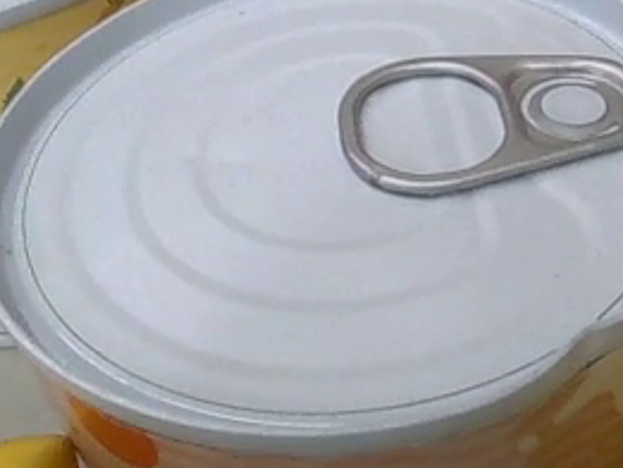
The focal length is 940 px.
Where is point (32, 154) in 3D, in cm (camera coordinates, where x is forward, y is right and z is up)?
(9.7, -2.9, 0.8)

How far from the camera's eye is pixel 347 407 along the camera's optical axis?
7.1 centimetres

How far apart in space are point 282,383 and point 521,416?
1.8cm

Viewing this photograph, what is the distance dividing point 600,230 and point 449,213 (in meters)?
0.013

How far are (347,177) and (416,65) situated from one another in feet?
0.057

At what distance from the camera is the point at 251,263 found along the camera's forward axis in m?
0.083

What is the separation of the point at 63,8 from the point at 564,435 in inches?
3.45

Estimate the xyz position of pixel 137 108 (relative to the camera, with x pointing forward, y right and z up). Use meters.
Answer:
(0.101, -0.019, 0.014)

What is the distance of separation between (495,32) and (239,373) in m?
0.050

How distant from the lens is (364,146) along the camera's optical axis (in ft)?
0.302

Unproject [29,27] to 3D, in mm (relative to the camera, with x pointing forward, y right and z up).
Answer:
(126, -38, 28)

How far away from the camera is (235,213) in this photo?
0.088 meters

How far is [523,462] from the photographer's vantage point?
0.247ft

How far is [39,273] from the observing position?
0.086 meters

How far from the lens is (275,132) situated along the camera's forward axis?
0.096 metres

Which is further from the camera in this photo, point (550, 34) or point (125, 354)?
point (550, 34)

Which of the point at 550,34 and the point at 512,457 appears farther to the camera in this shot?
the point at 550,34

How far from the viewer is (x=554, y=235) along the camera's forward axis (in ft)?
0.264

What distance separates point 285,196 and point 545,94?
2.8 cm

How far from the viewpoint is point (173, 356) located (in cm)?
7.7
